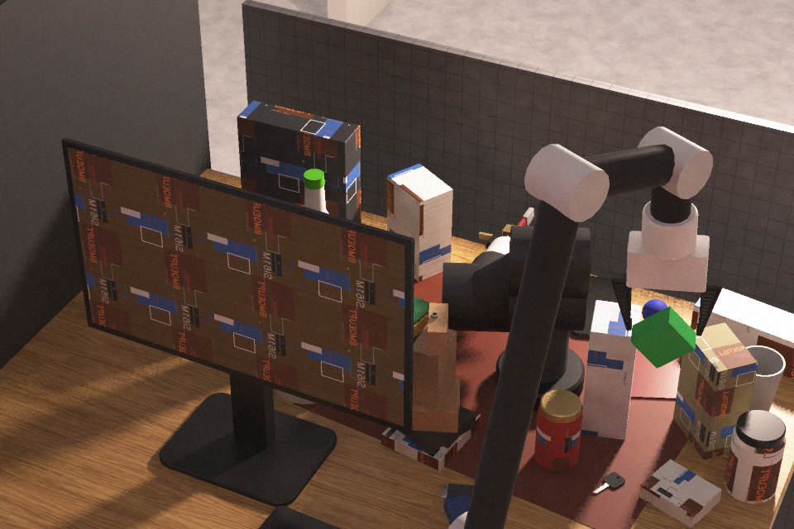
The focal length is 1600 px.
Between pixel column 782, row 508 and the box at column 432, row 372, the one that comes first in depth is the box at column 432, row 372.
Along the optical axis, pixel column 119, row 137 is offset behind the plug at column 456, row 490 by 36 cm.
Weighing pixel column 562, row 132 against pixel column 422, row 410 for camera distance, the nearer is pixel column 422, row 410.
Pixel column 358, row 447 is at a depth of 232 cm.
